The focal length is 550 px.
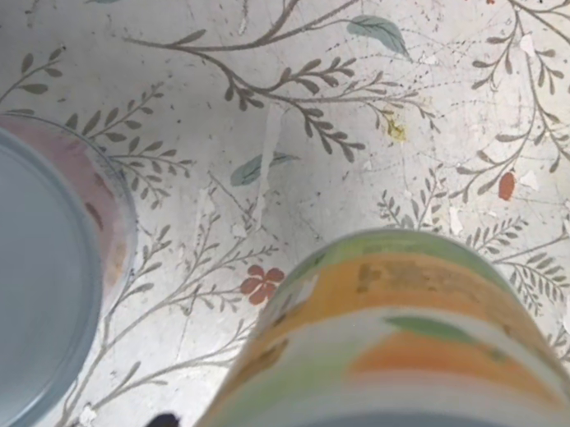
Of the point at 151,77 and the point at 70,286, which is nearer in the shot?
the point at 70,286

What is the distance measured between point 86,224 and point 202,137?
0.069 metres

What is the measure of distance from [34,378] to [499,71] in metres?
0.177

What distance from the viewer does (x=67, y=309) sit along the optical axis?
14.2cm

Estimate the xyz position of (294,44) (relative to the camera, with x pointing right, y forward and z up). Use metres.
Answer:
(0.004, 0.198, 0.058)

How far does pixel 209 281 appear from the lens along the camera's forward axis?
0.206 meters

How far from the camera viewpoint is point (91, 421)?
0.682ft

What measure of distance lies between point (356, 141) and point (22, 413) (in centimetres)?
12.2

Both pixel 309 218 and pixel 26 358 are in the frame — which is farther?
pixel 309 218

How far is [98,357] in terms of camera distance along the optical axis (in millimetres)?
205

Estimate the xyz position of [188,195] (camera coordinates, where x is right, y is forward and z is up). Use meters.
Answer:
(-0.031, 0.202, 0.007)

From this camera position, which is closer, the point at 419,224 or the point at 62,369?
the point at 62,369

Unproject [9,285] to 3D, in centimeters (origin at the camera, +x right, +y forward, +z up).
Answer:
(-5.9, 14.0, -1.3)

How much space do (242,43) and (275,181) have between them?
0.047m

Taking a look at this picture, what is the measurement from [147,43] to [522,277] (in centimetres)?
16.5

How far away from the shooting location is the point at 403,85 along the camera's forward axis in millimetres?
204

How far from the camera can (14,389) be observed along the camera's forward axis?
0.473 feet

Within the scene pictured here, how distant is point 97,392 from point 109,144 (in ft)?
0.249

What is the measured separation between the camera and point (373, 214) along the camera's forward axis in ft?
0.688

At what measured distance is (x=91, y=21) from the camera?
0.626 ft

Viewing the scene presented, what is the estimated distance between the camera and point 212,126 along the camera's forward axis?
199 millimetres
